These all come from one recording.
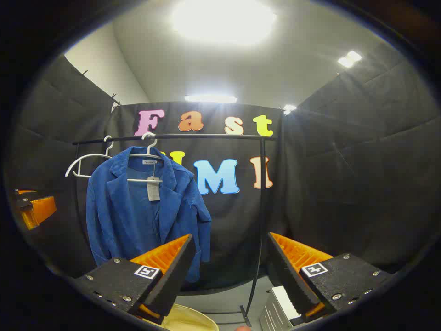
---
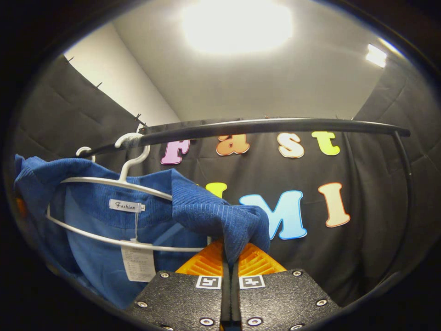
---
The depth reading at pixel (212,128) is 16.5cm.
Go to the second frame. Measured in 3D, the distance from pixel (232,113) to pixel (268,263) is 268.5cm.
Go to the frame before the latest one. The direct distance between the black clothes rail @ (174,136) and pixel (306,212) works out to 101.5cm.
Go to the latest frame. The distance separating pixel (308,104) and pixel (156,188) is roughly 268.9cm.
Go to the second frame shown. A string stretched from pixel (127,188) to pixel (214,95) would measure 235.9cm.
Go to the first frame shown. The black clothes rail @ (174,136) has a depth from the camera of 49.0cm.
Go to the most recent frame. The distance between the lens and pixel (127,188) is 17.5cm.
